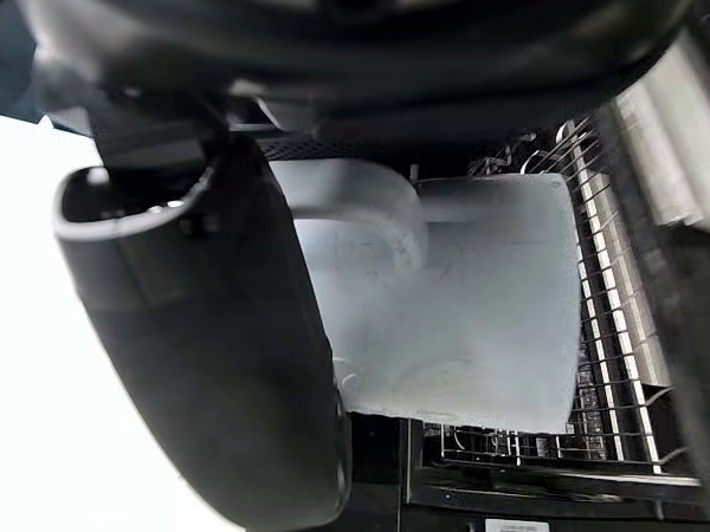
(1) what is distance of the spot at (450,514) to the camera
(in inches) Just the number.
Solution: 11.0
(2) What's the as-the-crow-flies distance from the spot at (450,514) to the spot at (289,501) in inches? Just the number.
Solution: 10.5
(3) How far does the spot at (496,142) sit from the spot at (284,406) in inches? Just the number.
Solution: 2.4
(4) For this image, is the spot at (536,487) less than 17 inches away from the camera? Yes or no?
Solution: yes
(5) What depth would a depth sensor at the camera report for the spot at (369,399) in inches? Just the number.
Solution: 3.6
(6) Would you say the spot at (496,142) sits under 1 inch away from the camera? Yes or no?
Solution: no
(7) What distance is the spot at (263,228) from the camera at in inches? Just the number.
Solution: 2.2
